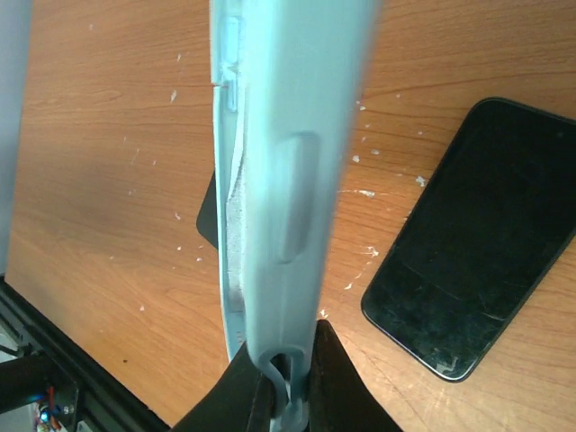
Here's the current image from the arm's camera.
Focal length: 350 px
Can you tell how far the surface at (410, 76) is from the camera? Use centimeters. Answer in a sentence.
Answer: The surface at (410, 76) has a depth from the camera of 21.5 centimeters.
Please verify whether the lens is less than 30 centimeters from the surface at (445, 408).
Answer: yes
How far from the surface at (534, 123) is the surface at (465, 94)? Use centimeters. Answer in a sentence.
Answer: The Euclidean distance from the surface at (465, 94) to the surface at (534, 123) measures 4.0 centimeters.
